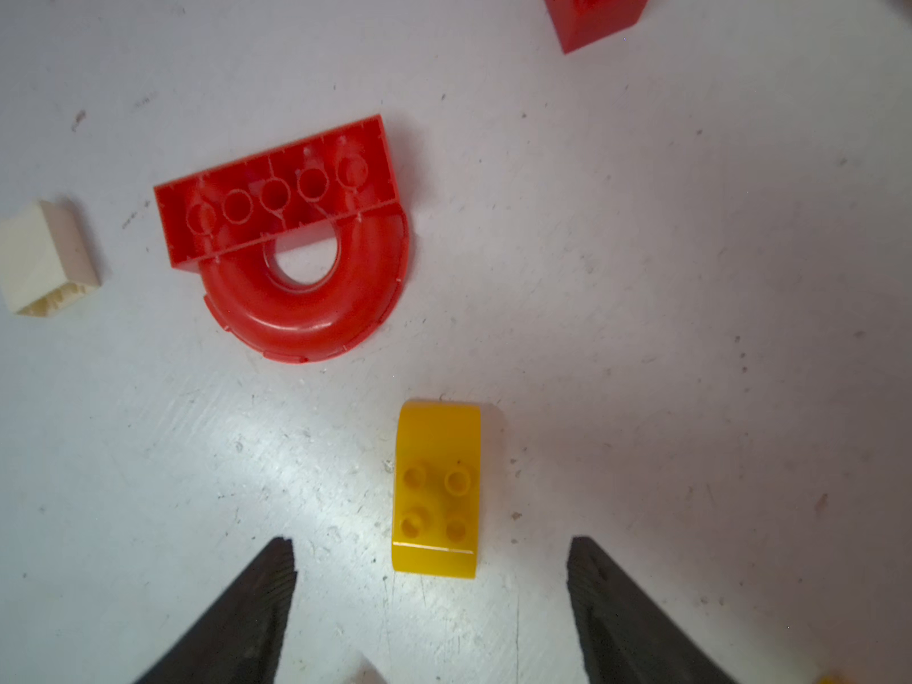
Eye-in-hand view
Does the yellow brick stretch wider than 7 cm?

No.

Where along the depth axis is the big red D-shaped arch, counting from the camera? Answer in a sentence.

From the lens, the big red D-shaped arch is about 15.5 cm away.

